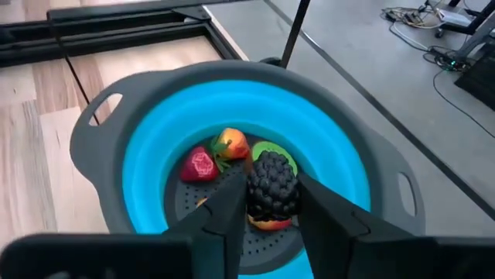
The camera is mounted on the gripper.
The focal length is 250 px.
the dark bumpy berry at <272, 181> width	0.7 inches
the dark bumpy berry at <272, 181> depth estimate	3.7 inches
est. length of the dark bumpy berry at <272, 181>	1.0 inches
